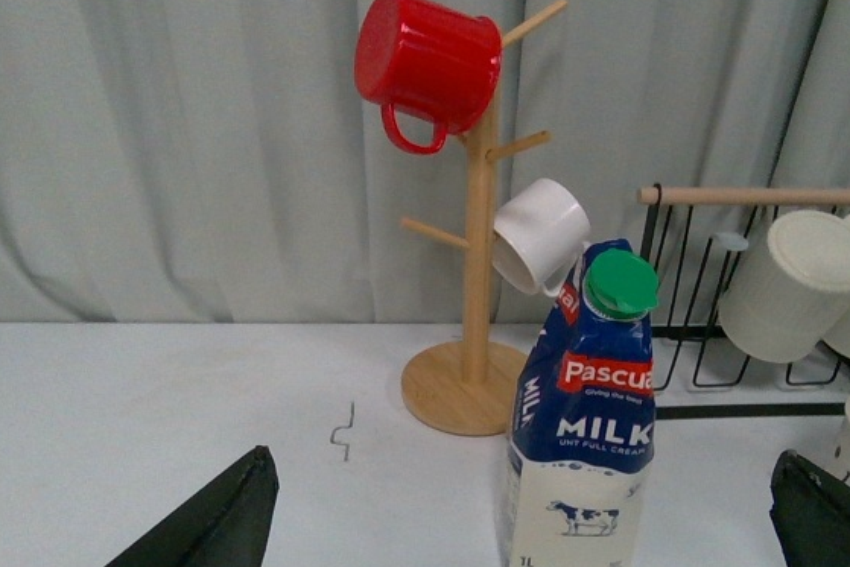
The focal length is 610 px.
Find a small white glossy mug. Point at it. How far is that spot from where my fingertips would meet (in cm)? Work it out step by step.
Where the fingertips would meet: pixel (510, 454), depth ≈ 10.2 cm
Small white glossy mug: pixel (803, 272), depth ≈ 41.3 cm
Ahead = object depth - fingertip depth = 41.3 - 10.2 = 31.1 cm
Right of the fingertips ≈ 22.8 cm
Down from the fingertips ≈ -5.8 cm
Straight-line distance = √(ahead² + right² + down²) = √(31.1² + 22.8² + (-5.8)²) = 39.0 cm
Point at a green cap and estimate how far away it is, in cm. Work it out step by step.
Pixel: (621, 280)
Opposite edges: (586, 285), (657, 285)
Apparent span = 657 - 586 = 71 px
Real span ≈ 3.1 cm
Depth = focal length × real span / apparent span = 610 × 3.1 / 71 = 26.6 cm
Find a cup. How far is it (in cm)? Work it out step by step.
Pixel: (429, 58)
Opposite edges: (398, 146), (444, 8)
Apparent span = √((444 - 398)² + (146 - 8)²) = 145 px
Real span ≈ 8.5 cm
Depth = focal length × real span / apparent span = 610 × 8.5 / 145 = 35.8 cm
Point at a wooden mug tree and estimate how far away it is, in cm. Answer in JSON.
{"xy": [459, 385], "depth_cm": 52.2}
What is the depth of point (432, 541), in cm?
40.0
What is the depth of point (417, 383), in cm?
52.4
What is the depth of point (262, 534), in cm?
9.5
